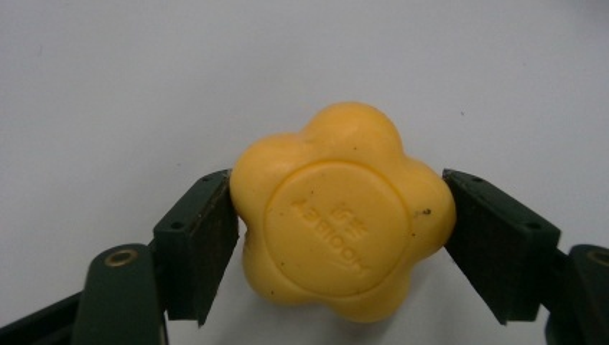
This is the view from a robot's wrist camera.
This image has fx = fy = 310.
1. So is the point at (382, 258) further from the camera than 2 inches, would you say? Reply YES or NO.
YES
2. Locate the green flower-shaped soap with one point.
not in view
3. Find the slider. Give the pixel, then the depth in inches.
slider not found
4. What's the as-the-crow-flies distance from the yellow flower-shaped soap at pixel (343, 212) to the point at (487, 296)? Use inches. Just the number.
1.6
